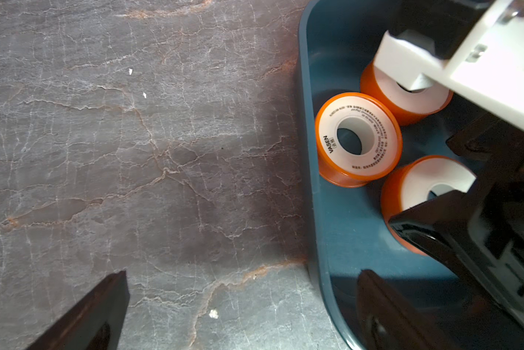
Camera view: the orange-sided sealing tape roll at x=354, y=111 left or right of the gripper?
right
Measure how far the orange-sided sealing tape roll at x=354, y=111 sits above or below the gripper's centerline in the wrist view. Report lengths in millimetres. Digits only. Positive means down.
-17
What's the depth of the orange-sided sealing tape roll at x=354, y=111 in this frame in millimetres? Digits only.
206
